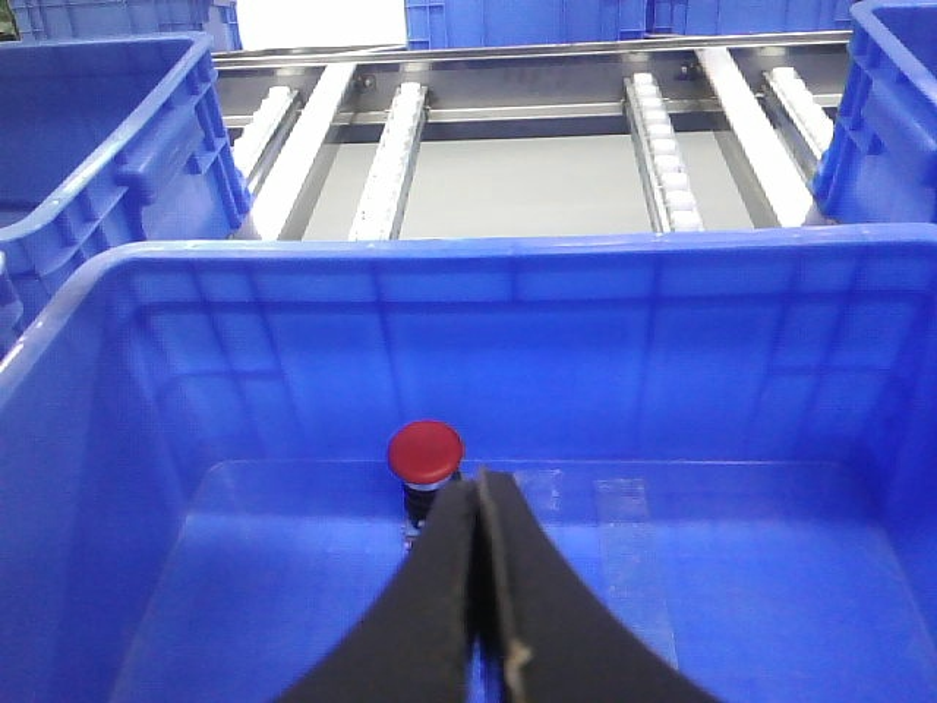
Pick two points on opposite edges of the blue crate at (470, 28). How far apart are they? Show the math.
Actual span ≈ 43.5 cm
Edges: (407, 24), (646, 24)
Span in the image = 646 - 407 = 239 px
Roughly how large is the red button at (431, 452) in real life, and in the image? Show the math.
Actual span ≈ 3.8 cm
Edges: (388, 452), (463, 452)
Span in the image = 463 - 388 = 75 px
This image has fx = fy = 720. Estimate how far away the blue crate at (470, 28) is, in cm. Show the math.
Depth = focal length × actual span / span in the image = 720 × 43.5 / 239 = 131.0 cm
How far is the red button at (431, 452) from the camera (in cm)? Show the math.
Depth = focal length × actual span / span in the image = 720 × 3.8 / 75 = 36.5 cm
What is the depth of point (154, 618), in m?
0.388
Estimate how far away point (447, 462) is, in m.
0.363
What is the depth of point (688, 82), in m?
0.972
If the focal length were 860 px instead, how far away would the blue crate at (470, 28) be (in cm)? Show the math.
Depth = focal length × actual span / span in the image = 860 × 43.5 / 239 = 156.5 cm
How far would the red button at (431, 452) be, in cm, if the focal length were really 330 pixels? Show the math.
Depth = focal length × actual span / span in the image = 330 × 3.8 / 75 = 16.7 cm
